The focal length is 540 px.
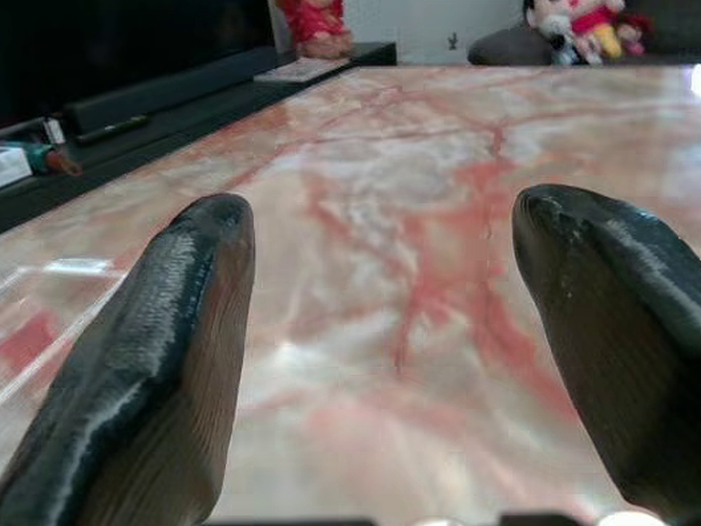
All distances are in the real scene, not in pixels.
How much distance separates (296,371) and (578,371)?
0.205m

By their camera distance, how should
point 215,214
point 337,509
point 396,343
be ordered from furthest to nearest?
point 396,343 → point 337,509 → point 215,214

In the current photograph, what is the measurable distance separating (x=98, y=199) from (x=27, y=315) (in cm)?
20.3

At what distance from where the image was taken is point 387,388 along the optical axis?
256mm

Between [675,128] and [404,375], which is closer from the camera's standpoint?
[404,375]

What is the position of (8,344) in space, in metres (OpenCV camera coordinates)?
(-0.207, 0.049, 0.321)

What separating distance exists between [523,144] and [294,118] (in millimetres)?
304

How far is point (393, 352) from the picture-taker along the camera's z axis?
10.95 inches

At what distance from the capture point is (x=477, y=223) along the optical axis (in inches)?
15.32

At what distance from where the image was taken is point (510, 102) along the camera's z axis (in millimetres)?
640

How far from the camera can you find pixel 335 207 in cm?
43.9

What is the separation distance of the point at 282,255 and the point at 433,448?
0.193 m

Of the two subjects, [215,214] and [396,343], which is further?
[396,343]

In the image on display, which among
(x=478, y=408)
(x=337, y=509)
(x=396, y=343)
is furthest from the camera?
(x=396, y=343)

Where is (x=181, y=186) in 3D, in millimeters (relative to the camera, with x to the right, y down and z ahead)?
(-168, -75, 527)

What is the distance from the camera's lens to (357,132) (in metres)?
0.611

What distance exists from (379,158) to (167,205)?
0.669 ft

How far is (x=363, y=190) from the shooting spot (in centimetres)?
46.2

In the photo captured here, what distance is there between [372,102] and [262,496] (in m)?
0.590

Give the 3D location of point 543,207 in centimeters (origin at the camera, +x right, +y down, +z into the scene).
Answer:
(3.1, -0.9, 8.7)

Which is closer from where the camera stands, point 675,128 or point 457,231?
point 457,231

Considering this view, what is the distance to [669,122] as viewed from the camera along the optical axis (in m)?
0.528

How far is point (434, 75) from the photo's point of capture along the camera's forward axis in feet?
2.642
